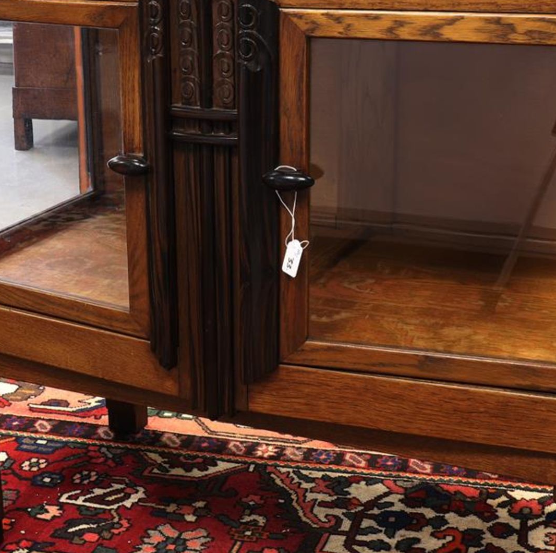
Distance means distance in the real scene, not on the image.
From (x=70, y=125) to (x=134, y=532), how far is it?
28.3 inches

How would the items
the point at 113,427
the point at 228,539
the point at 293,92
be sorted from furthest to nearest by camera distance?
1. the point at 113,427
2. the point at 228,539
3. the point at 293,92

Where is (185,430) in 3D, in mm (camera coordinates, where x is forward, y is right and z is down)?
(2479, -192, 320)

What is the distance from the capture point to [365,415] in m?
1.58

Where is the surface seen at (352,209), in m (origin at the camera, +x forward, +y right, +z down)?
(1.64, 0.10, -0.09)

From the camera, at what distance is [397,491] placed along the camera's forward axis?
7.26 feet

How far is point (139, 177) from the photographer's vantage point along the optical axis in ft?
5.24

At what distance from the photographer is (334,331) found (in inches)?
62.2

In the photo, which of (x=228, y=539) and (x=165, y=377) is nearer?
(x=165, y=377)

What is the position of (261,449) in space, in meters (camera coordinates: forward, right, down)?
(2.38, -0.03, 0.35)

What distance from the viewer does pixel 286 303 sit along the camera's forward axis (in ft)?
5.11

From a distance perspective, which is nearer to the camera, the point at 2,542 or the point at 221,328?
the point at 221,328

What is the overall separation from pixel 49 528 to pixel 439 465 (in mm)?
757

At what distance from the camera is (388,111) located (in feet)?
5.30

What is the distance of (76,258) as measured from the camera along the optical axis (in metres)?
1.82

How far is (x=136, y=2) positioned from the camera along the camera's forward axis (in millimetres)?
1528

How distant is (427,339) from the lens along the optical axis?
1557mm

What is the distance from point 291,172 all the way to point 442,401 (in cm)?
36

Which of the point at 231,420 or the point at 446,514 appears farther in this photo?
the point at 446,514

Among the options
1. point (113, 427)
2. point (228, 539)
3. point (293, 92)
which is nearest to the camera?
point (293, 92)

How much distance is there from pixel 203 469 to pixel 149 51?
3.36 ft

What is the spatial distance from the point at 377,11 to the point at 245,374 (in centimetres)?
51

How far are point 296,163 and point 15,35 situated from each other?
1.66 feet
